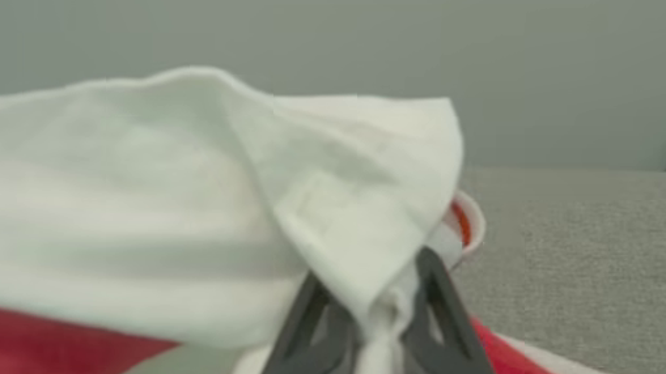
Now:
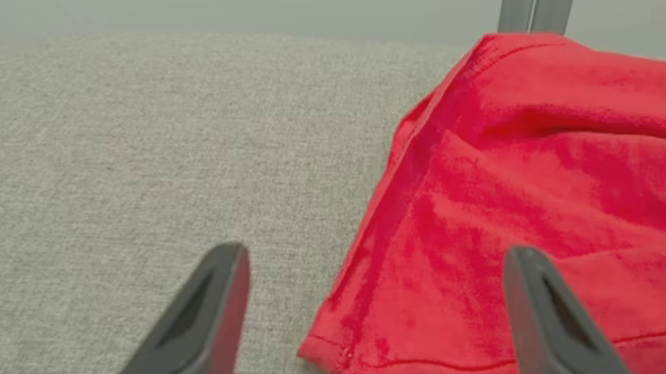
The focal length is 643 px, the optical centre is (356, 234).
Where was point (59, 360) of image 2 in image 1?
out of view
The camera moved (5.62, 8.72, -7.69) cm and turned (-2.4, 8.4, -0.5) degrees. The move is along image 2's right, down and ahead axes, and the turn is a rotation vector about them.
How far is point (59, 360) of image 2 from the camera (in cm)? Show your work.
In image 1: out of view, so can't triangulate
Depth by eye ≈ 18.8 cm
